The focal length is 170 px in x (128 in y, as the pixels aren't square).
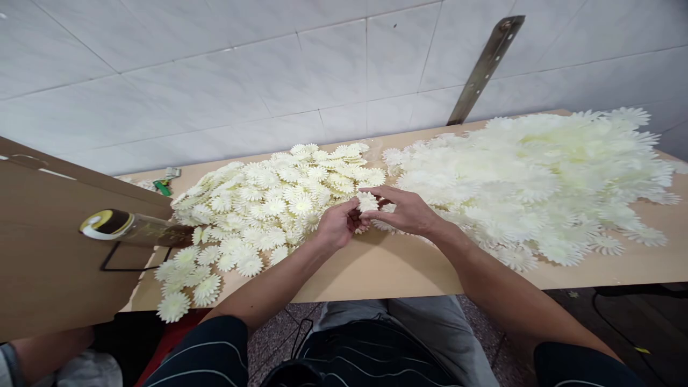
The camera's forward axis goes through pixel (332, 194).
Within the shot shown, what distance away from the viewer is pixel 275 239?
0.391 meters

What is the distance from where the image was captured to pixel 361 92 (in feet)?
1.581

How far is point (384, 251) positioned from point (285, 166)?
363mm

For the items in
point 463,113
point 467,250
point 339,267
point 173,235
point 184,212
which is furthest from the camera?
point 463,113

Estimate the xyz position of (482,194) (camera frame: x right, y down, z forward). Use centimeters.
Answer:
(29.7, -0.1, 33.1)

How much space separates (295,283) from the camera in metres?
0.283

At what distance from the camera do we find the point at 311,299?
32.0 centimetres

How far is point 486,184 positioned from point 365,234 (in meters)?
0.268

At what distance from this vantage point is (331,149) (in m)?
0.587

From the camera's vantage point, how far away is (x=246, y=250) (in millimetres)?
389

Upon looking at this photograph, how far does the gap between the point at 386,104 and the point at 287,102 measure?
0.303 meters

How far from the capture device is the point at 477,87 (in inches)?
18.65

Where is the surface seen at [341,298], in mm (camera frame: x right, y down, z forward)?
(17, 255, 312)

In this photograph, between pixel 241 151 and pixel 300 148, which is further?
pixel 241 151

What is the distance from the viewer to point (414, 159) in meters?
0.444

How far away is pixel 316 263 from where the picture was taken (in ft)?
0.972

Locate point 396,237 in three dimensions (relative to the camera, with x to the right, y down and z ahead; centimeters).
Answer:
(14.1, 12.3, 36.7)

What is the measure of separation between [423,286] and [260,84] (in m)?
0.721

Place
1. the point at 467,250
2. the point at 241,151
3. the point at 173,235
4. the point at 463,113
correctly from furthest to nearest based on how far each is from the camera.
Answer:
the point at 241,151
the point at 463,113
the point at 173,235
the point at 467,250

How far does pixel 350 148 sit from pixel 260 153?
1.243ft

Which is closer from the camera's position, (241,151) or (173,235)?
(173,235)

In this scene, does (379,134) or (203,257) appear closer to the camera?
(203,257)

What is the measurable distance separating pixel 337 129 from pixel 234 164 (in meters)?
0.413
